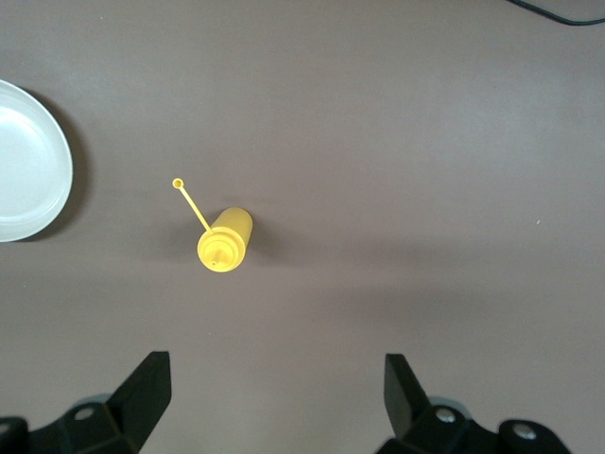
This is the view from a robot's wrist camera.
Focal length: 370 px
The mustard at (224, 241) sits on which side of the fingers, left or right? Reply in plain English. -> I'm going with left.
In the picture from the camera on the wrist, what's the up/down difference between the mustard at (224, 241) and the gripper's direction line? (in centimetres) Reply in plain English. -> 2.4 cm up.
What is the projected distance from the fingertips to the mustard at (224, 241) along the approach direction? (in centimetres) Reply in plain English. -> Around 19.8 cm forward.
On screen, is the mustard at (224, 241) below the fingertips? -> No.
